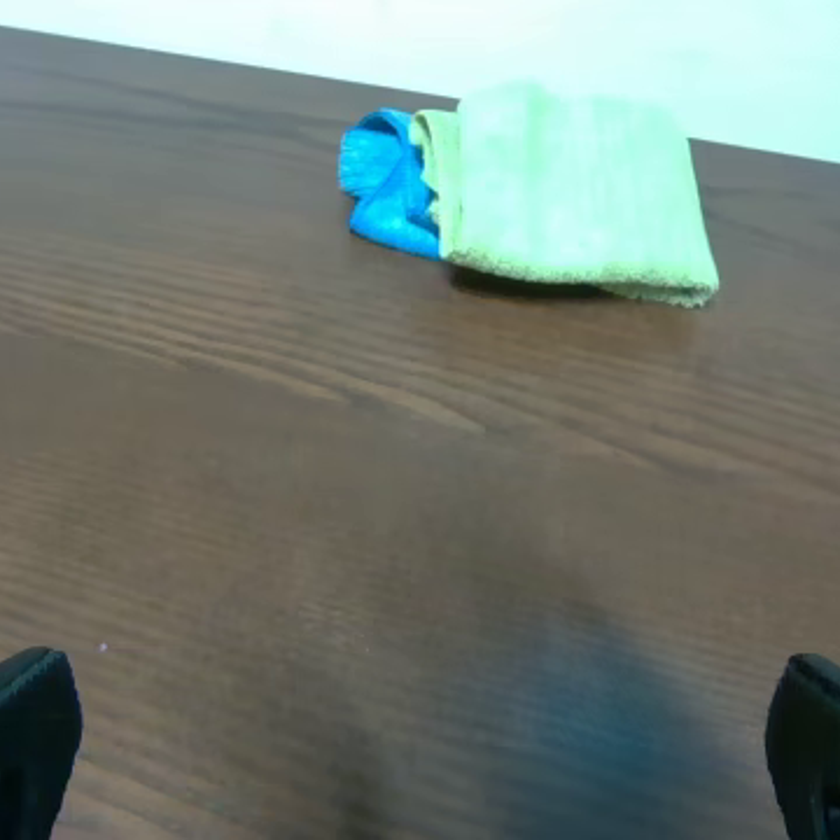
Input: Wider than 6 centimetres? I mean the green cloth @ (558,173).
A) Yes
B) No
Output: A
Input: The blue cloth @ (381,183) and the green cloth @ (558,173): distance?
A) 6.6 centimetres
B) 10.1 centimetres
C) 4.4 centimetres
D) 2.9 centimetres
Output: B
